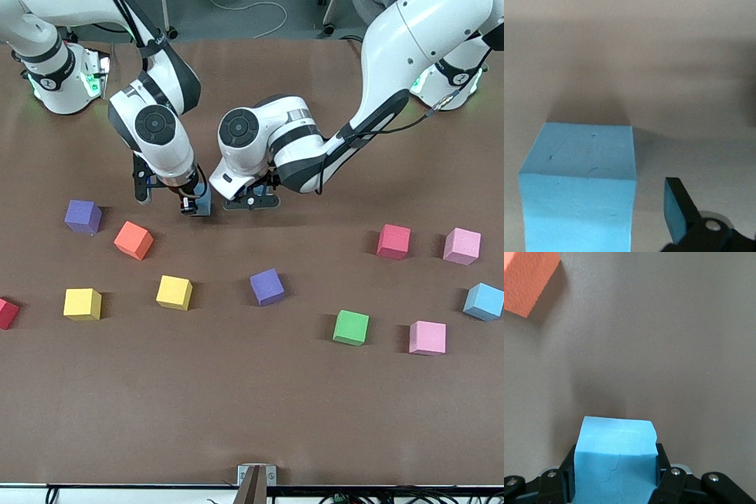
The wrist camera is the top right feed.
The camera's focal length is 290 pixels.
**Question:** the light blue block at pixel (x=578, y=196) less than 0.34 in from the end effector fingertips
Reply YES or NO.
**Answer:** NO

